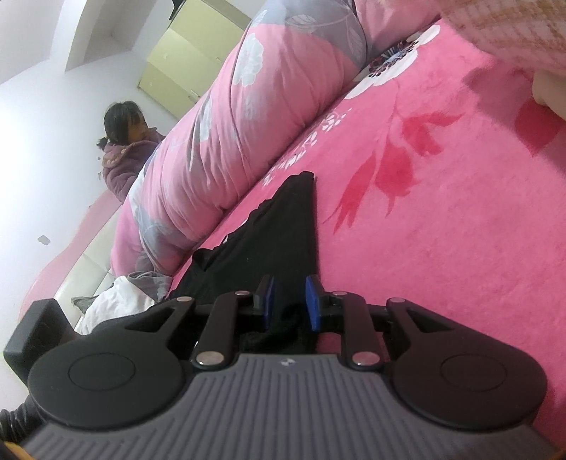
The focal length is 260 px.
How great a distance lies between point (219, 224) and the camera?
0.588m

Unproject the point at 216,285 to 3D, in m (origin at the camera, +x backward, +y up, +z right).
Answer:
(-0.301, -0.078, -0.085)

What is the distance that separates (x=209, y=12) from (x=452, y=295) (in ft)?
7.289

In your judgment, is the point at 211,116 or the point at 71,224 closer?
the point at 211,116

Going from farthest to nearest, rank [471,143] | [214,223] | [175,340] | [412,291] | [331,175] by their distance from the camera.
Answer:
[214,223]
[331,175]
[471,143]
[412,291]
[175,340]

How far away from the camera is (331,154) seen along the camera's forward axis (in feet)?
1.048

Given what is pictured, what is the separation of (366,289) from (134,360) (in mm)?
128

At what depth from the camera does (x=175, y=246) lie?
0.633 metres

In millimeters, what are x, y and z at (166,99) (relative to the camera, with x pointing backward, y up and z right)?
(-2035, 1092, -1098)

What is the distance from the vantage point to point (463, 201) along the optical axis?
12.4cm

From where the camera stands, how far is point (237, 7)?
171.6 centimetres

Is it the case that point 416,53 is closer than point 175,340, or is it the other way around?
point 175,340

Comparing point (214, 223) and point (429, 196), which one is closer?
point (429, 196)

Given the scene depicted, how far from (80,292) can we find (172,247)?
3.187 ft

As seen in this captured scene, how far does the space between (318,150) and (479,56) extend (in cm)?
25.1

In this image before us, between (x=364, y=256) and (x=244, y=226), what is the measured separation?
245 mm

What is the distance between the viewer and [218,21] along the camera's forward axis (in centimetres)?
153.0

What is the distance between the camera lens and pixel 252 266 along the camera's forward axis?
0.844 ft

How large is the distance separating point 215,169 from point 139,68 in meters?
2.599

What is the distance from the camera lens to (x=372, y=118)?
0.965 ft

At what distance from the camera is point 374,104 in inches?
12.47

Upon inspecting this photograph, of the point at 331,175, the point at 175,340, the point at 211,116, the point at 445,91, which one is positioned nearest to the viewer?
the point at 175,340

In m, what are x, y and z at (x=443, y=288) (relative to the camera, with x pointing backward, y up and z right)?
(-0.106, -0.032, 0.073)
